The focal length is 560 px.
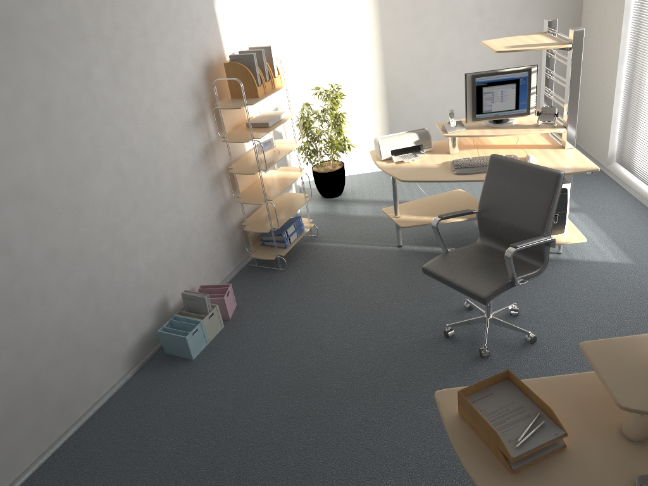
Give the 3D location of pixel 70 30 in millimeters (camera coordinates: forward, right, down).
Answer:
(3062, -1383, -1162)

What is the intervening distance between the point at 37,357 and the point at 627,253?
3987mm

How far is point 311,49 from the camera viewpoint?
5.54m

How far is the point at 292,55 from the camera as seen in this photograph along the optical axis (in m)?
5.57

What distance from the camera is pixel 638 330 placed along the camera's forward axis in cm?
341

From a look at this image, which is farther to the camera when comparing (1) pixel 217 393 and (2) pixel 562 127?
(2) pixel 562 127

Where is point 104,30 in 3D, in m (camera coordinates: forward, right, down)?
(3.26, -1.28, -1.24)

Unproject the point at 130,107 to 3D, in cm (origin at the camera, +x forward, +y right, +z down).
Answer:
(350, -121, -84)

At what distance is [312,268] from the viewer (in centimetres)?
456

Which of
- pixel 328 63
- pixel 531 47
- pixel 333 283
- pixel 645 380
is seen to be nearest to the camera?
pixel 645 380

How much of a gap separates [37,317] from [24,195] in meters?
0.67

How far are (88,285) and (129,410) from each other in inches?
31.5

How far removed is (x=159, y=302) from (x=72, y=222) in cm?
93

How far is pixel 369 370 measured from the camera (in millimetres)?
3432

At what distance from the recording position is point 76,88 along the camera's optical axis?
123 inches

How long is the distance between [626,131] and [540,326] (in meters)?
2.50

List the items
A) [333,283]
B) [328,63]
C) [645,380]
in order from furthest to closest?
[328,63]
[333,283]
[645,380]

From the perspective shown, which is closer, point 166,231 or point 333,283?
point 166,231

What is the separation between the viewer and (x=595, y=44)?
526 cm

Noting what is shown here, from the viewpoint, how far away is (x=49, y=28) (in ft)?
9.67

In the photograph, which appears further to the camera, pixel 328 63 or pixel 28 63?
pixel 328 63

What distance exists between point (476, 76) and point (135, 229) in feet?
8.66

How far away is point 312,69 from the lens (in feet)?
18.5
